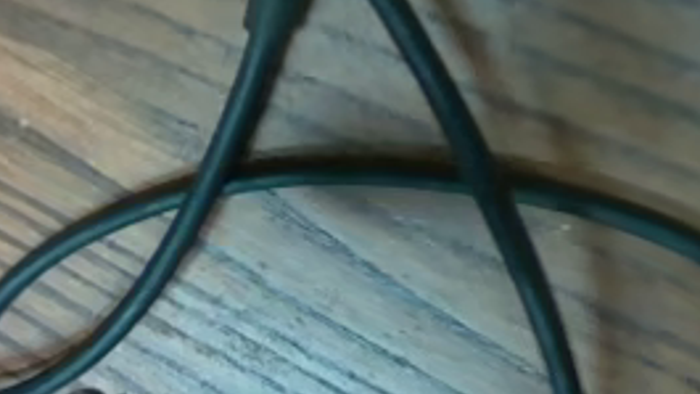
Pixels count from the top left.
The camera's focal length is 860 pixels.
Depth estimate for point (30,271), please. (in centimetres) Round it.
Approximately 14 centimetres.
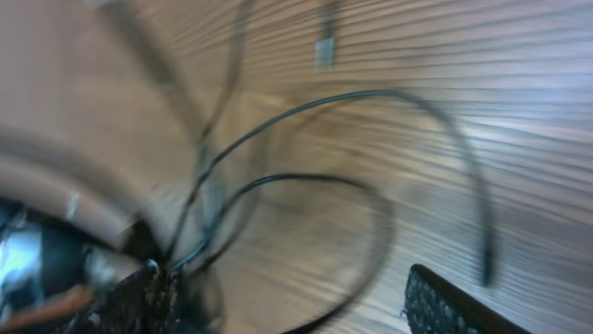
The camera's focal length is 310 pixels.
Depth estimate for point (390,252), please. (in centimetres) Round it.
Approximately 26 centimetres.
